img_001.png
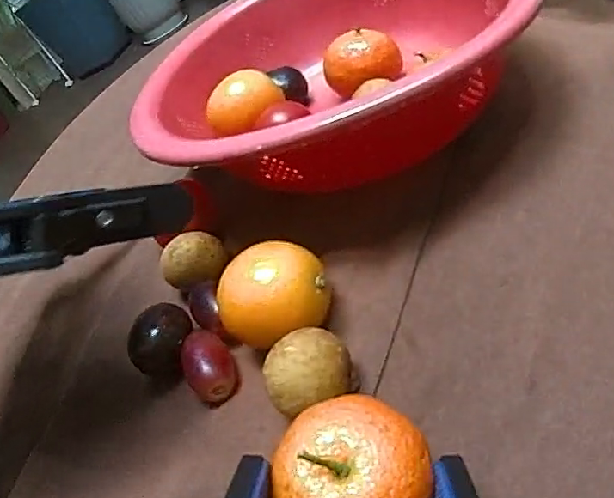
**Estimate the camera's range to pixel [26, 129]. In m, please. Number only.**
2.435

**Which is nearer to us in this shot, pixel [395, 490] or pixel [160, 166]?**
pixel [395, 490]

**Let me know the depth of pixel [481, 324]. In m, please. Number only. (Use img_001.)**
0.152

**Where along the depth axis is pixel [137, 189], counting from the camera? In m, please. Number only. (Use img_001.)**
0.175

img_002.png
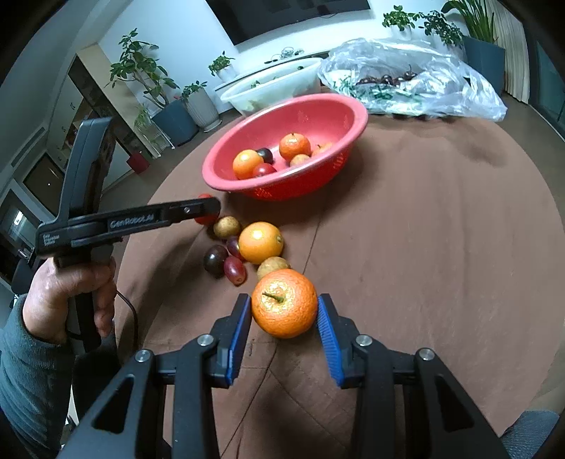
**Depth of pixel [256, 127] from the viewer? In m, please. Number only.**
0.275

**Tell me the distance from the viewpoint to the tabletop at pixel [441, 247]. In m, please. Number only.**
0.133

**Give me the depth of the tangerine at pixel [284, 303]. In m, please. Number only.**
0.107

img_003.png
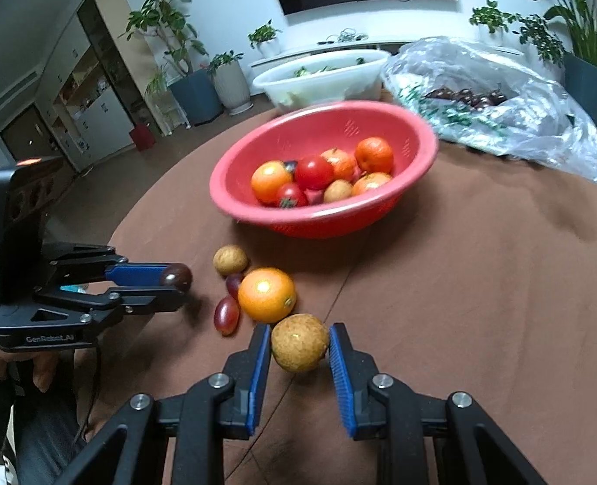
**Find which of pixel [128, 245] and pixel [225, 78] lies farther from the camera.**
pixel [225, 78]

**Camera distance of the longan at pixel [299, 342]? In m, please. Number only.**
0.104

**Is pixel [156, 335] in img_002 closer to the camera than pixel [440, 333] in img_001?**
no

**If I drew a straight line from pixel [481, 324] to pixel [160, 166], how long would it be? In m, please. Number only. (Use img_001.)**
0.226

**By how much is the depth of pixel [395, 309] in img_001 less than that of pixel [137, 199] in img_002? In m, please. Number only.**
1.718

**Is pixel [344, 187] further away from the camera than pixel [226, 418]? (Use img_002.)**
yes

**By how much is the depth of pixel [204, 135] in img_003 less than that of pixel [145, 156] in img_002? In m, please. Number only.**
0.430

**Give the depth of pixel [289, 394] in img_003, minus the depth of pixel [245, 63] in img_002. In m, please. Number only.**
-1.436

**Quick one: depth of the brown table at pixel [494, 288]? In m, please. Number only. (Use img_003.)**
0.140

